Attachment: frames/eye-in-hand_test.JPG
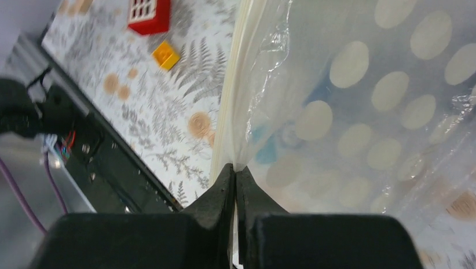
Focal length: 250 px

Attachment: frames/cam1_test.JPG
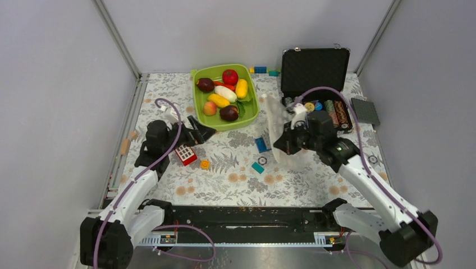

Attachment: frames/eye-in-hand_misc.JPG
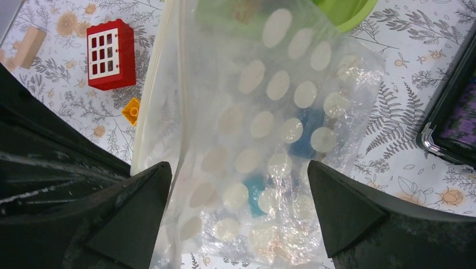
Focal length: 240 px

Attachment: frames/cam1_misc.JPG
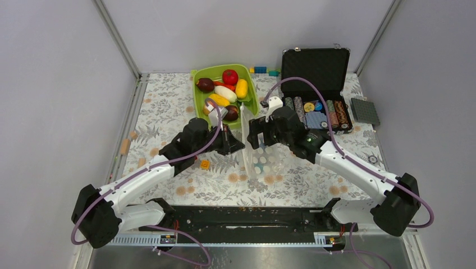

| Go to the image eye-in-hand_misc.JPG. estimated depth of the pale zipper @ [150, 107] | 13.1cm |
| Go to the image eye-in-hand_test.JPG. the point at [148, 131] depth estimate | 42.4cm |
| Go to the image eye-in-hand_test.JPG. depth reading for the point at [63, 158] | 50.2cm |
